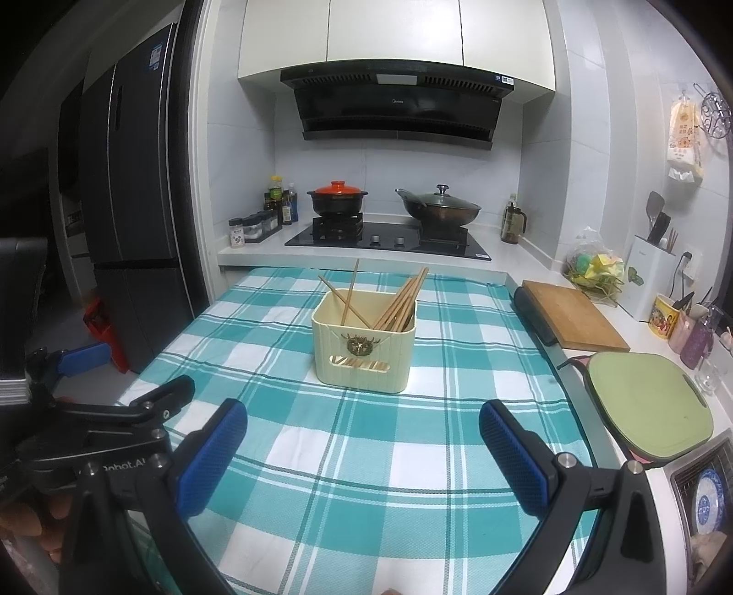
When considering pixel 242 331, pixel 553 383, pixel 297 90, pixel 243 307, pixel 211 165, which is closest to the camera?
pixel 553 383

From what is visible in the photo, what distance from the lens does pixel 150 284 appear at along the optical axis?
38.99 inches

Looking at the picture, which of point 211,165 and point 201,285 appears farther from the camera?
point 201,285

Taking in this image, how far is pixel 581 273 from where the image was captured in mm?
715

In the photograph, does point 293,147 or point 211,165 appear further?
point 293,147

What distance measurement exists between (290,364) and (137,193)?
39.85 inches

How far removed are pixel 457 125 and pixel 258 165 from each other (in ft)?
3.03

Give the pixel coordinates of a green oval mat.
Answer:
[646, 403]

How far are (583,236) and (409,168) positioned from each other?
2.784 ft

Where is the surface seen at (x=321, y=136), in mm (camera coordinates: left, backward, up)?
(192, -1144, 865)

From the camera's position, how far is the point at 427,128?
3.347ft

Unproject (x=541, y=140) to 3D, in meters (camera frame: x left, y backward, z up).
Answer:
(-0.758, -0.833, 0.746)

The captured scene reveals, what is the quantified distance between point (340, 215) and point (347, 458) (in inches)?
37.22

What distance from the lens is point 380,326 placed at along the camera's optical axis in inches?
19.46

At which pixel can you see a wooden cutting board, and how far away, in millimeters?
(573, 316), 533 millimeters

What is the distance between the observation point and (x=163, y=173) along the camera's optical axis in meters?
0.74

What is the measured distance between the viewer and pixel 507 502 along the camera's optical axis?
0.890 feet

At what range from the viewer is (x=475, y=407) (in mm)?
426

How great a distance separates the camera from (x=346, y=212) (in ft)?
3.52
